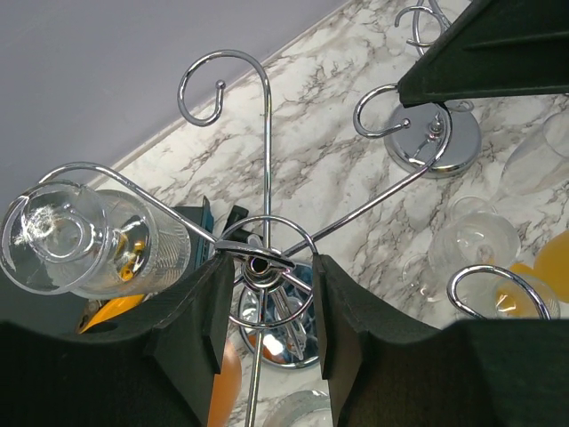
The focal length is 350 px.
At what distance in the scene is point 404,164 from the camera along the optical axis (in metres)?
0.539

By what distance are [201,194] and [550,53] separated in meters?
0.471

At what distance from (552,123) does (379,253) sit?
0.837 feet

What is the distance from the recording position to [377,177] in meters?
0.541

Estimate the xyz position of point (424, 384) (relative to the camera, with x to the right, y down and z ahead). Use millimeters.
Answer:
(18, 22, 45)

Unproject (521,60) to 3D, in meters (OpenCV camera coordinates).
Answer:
(0.108, -0.073, 0.159)

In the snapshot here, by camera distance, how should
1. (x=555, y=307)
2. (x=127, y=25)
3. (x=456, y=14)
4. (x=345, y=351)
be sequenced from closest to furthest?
(x=345, y=351), (x=555, y=307), (x=127, y=25), (x=456, y=14)

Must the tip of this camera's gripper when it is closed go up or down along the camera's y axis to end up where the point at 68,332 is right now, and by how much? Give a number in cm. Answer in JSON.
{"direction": "down", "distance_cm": 12.7}

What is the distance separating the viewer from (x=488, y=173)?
532 millimetres

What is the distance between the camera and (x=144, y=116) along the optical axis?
559mm

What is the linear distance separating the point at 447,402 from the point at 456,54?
175mm

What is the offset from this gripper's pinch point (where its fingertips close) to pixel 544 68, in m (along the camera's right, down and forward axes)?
(0.125, -0.087, 0.009)

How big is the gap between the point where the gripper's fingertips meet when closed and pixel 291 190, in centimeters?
39.8

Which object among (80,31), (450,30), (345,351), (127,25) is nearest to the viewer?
(345,351)

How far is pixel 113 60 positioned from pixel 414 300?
0.518 m

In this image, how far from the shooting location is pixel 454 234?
1.146 ft

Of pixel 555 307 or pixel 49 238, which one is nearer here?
pixel 49 238

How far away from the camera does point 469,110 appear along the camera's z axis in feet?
1.839

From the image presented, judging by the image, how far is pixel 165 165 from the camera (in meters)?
0.573

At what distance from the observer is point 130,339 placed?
0.060 metres

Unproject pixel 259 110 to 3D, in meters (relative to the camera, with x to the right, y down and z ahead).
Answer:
(-0.049, -0.184, 0.600)

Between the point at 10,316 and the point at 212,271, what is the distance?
48.6 cm

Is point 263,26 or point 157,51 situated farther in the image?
point 263,26

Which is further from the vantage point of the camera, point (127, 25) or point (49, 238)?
point (127, 25)

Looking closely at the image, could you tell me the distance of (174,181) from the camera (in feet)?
1.839

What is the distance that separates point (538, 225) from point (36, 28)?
0.686 m

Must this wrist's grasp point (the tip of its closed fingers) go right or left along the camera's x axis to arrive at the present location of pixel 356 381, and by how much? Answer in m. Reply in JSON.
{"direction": "right", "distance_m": 0.021}
